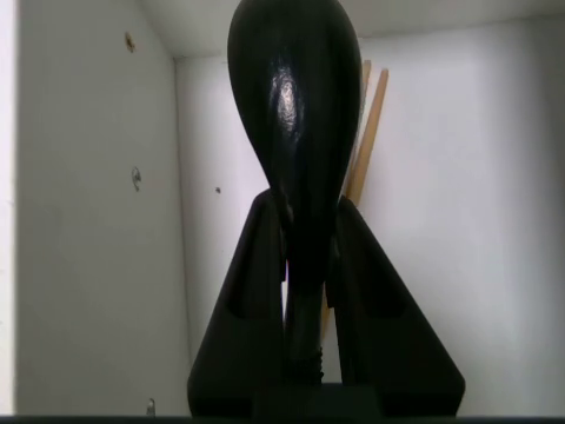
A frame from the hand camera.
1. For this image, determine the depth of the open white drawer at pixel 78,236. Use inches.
4.7 in
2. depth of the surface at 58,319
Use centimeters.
10.6 cm
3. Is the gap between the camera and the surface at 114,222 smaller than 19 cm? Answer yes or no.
yes
